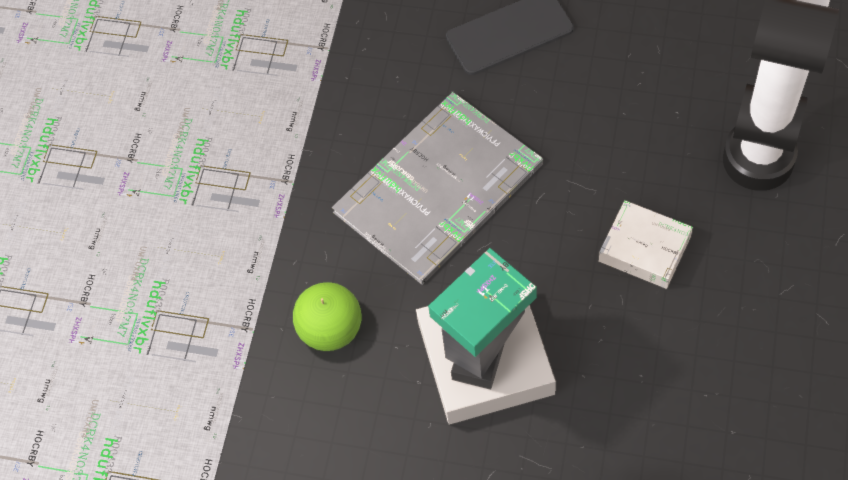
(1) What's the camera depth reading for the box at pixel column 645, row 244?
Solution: About 163 cm.
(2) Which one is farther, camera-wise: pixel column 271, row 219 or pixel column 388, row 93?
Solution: pixel column 271, row 219
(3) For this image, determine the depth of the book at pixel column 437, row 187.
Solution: 170 cm or so.
